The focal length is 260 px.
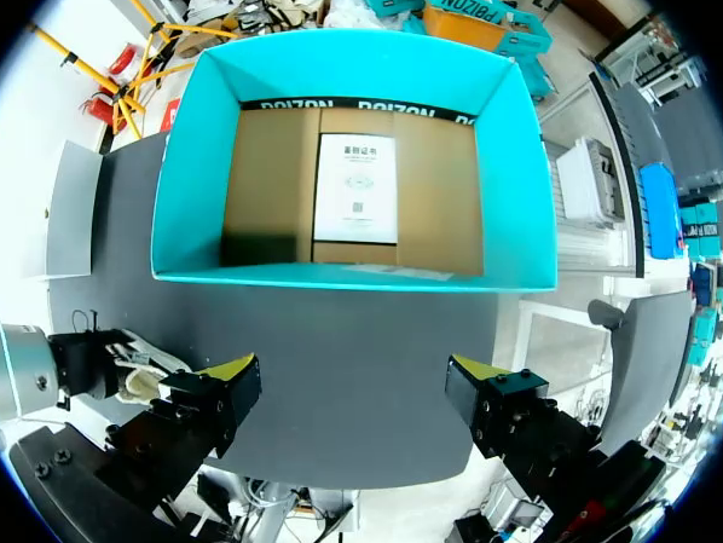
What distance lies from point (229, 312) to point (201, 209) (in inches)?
6.20

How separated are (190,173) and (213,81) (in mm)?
136

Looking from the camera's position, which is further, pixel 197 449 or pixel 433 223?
pixel 433 223

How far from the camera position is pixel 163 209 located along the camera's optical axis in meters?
0.194

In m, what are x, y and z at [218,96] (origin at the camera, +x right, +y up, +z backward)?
(-0.194, 0.240, -0.246)

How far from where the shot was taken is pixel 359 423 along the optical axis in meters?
0.353

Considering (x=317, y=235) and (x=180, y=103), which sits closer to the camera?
(x=180, y=103)

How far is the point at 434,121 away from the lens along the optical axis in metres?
0.341

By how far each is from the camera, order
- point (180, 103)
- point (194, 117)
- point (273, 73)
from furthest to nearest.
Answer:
point (273, 73)
point (194, 117)
point (180, 103)

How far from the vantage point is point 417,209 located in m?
0.344

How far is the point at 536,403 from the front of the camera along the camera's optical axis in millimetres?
63

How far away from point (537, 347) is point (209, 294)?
133.5 centimetres

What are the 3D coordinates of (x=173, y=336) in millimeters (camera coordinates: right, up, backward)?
(-319, -112, -338)

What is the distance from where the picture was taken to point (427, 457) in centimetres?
36.0

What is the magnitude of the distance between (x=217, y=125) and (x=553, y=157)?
4.983ft

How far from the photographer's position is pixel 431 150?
1.126 feet

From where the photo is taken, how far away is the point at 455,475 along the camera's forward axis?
36.2cm

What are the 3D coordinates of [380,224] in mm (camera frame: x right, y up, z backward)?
(26, 64, -345)

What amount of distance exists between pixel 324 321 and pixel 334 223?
0.136 meters

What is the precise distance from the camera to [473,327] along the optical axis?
35.7cm

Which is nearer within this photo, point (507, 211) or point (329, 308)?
point (507, 211)

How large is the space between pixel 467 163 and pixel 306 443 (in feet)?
1.701

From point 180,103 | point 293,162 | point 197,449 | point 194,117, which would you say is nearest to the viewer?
point 197,449
